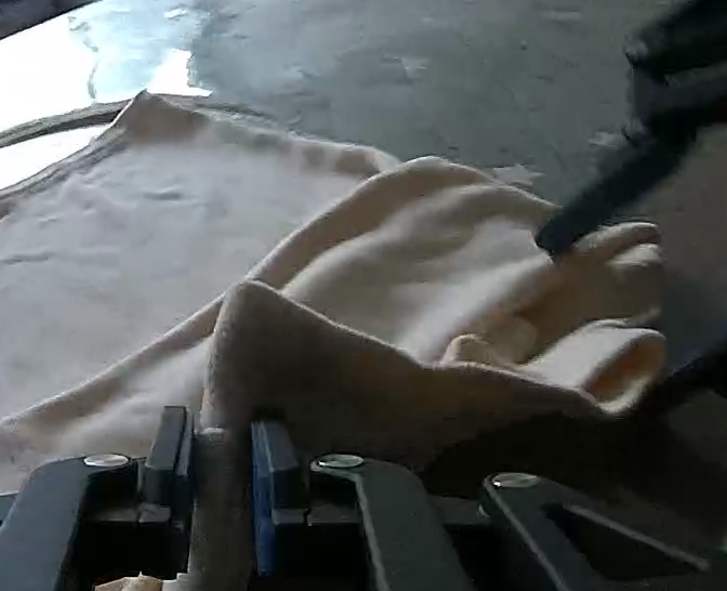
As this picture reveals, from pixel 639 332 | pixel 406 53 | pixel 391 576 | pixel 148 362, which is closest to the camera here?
pixel 391 576

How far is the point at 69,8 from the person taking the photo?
1859mm

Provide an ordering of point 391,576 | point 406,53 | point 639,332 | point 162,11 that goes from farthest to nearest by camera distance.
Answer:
1. point 162,11
2. point 406,53
3. point 639,332
4. point 391,576

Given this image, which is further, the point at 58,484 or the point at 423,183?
the point at 423,183

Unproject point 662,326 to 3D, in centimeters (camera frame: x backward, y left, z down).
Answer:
(-25.7, -10.1, 1.1)

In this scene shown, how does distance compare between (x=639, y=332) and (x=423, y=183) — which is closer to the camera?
(x=639, y=332)

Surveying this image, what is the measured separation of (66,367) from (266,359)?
0.138m

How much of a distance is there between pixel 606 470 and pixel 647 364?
0.030m

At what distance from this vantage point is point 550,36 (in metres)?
0.500

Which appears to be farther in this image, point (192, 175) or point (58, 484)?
point (192, 175)

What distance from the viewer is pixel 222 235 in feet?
1.070

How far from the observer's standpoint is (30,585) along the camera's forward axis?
0.070 metres

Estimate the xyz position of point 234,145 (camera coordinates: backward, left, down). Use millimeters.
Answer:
(-396, 64, -75)

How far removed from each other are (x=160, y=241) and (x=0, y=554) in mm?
260

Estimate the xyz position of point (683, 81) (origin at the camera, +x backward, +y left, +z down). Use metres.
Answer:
(-0.227, -0.100, -0.062)

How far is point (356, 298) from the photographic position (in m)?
0.258

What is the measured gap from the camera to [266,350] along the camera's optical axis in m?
0.149

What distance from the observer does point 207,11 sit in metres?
0.619

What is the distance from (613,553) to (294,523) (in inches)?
1.58

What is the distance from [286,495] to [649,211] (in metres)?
0.252

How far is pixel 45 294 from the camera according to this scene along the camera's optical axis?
29.9 cm

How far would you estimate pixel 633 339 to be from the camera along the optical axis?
0.682ft

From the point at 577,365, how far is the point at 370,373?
0.235 feet
